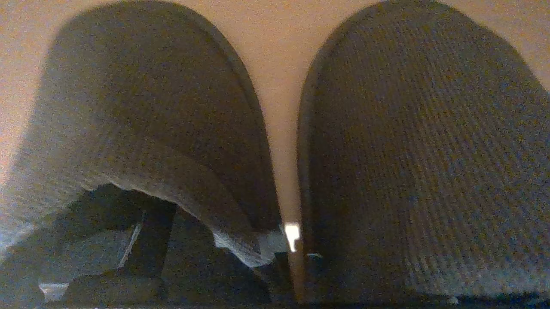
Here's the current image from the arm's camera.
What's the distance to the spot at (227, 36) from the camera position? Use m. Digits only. 0.133
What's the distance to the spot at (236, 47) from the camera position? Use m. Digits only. 0.134
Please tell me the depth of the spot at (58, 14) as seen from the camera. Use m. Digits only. 0.131
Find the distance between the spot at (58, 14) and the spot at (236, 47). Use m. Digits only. 0.086
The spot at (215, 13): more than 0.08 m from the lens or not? Yep
